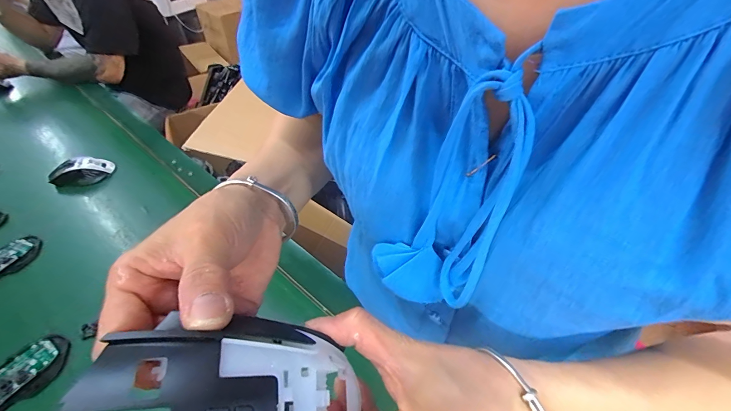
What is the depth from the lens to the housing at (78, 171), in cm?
70.9
